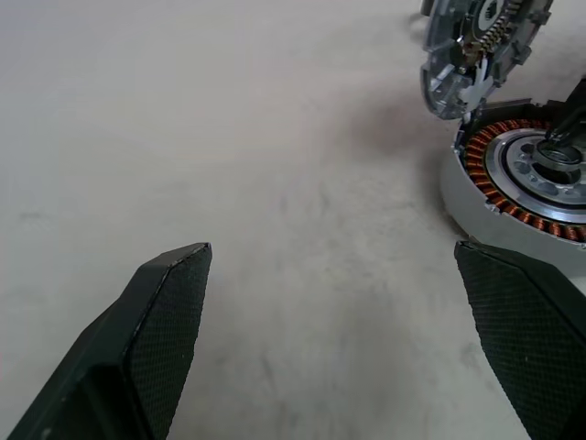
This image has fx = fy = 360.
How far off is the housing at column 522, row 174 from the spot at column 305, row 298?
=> It comes to 11.3 cm.
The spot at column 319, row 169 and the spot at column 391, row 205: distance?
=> About 4.4 cm, straight-line.
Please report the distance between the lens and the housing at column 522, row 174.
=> Estimated at 16.3 cm.
